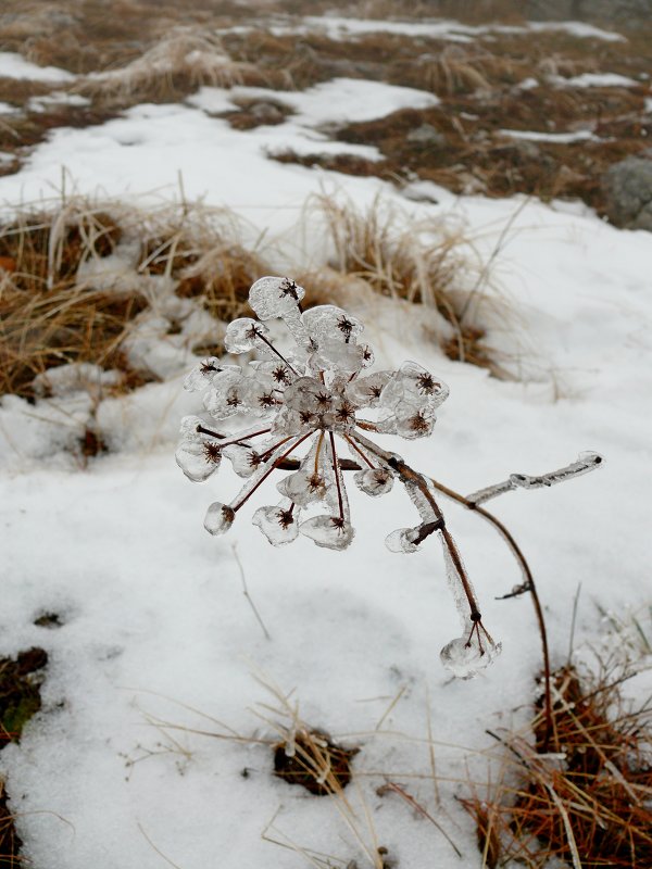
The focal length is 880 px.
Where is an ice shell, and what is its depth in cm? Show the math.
Position in the image: (331, 324)
Opposite edges: (302, 317), (361, 330)
Span in pixels = sqrt((361 - 302)^2 + (330 - 317)^2) = 60 px
Real span ≈ 1.4 cm
Depth = focal length * real span / span in pixels = 880 * 1.4 / 60 = 20.5 cm
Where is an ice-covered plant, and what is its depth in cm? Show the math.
Position in the image: (320, 430)
Opposite edges: (228, 326), (499, 649)
Span in pixels = sqrt((499 - 228)^2 + (649 - 326)^2) = 422 px
Real span ≈ 10.3 cm
Depth = focal length * real span / span in pixels = 880 * 10.3 / 422 = 21.5 cm
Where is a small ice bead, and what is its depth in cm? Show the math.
Position in the image: (468, 656)
Opposite edges: (441, 660), (500, 651)
Span in pixels = sqrt((500 - 441)^2 + (660 - 651)^2) = 60 px
Real span ≈ 1.4 cm
Depth = focal length * real span / span in pixels = 880 * 1.4 / 60 = 20.5 cm
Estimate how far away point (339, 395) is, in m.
0.214
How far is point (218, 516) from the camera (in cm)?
21.9
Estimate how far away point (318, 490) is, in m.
0.212
